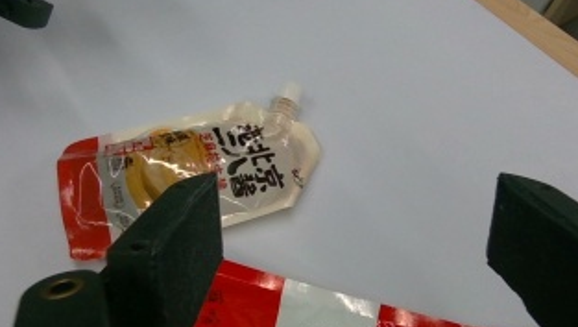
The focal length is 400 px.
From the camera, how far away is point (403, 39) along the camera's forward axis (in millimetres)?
368

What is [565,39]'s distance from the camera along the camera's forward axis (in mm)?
421

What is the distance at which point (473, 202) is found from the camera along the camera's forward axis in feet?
0.897

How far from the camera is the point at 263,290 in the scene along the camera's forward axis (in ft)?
0.717

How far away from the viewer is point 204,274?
3.45 inches

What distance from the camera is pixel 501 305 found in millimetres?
233

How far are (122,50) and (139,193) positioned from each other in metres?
0.148

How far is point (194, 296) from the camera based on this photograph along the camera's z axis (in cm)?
8.2

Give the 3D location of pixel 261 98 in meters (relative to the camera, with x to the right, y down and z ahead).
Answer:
(-0.021, -0.050, 0.315)

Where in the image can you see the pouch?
(198, 176)

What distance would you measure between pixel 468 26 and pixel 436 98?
11.5cm

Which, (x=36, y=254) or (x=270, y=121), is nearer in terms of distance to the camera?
(x=36, y=254)

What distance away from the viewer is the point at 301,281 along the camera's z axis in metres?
0.236

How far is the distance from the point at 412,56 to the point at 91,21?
10.95 inches

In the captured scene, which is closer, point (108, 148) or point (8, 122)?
point (108, 148)

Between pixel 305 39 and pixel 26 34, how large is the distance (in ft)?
0.738

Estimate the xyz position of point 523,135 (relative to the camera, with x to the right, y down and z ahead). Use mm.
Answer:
(191, -23, 312)

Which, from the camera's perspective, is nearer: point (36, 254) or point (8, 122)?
point (36, 254)
